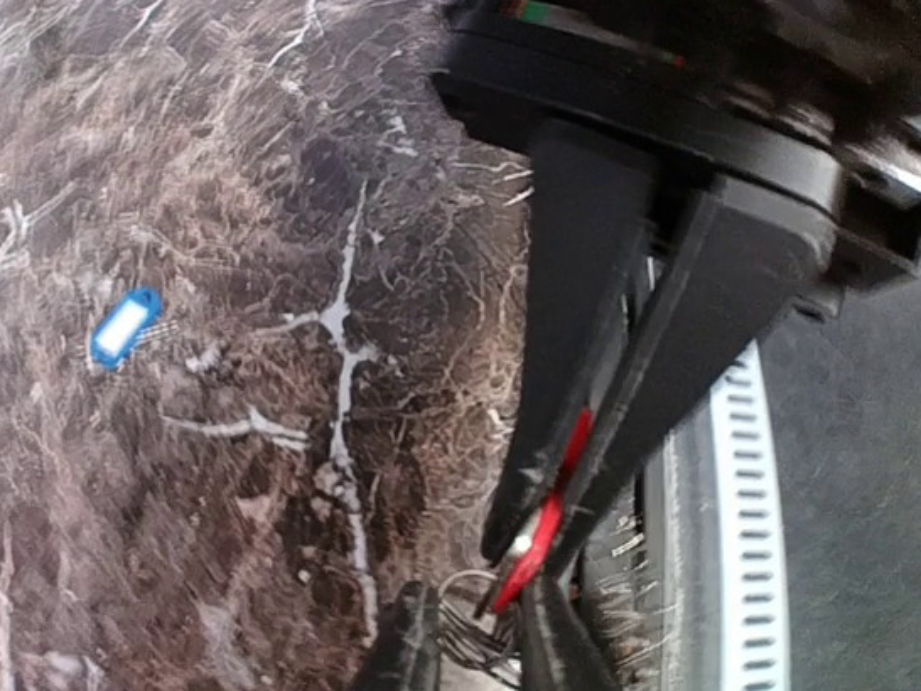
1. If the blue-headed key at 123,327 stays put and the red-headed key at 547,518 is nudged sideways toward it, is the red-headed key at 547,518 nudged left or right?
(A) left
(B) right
A
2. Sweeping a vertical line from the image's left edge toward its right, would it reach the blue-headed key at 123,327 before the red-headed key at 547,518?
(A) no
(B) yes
B
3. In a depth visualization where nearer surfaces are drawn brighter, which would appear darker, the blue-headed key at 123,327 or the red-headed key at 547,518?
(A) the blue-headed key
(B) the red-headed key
A
